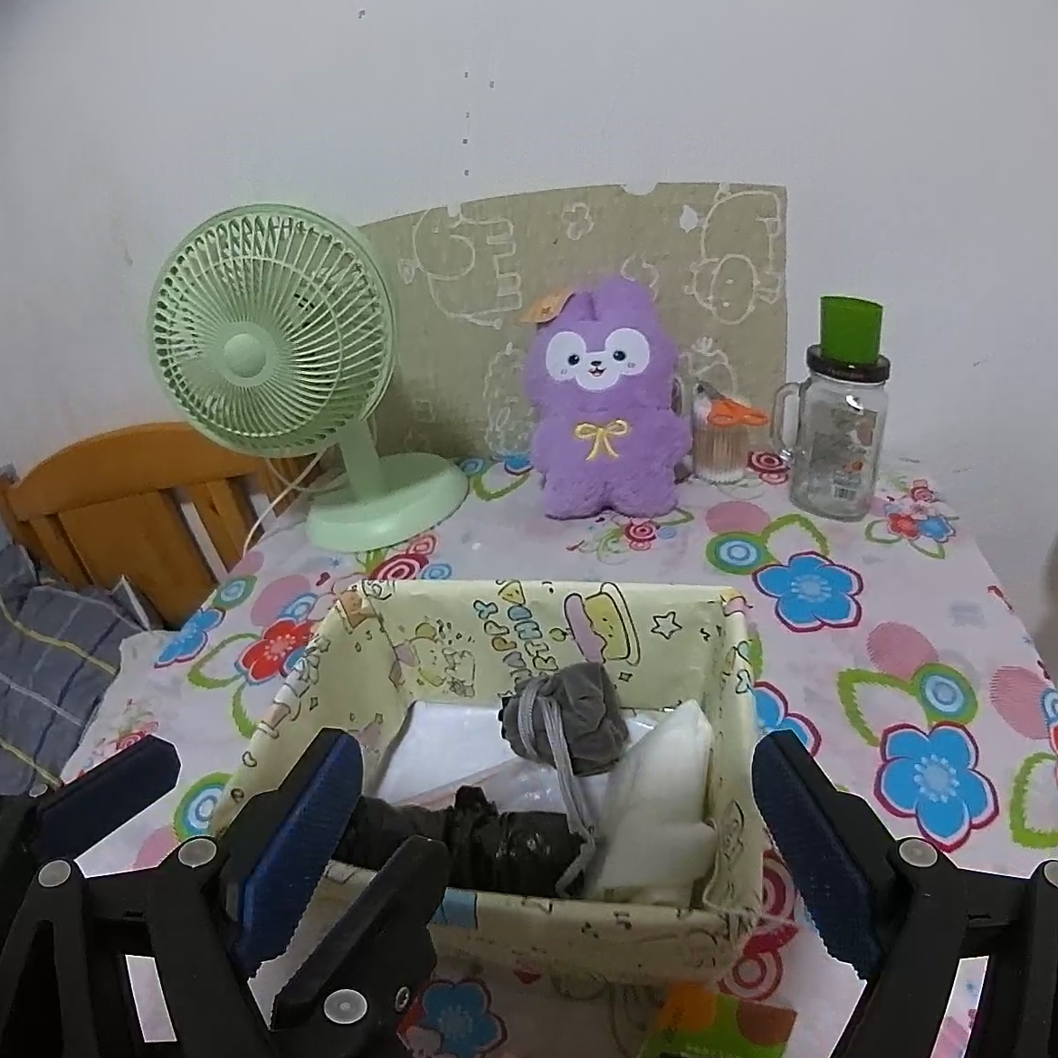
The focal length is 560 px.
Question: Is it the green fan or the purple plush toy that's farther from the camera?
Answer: the purple plush toy

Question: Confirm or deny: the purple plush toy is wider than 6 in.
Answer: no

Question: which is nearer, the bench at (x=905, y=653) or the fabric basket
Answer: the fabric basket

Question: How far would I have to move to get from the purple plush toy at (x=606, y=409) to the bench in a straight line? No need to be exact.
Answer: 12 in

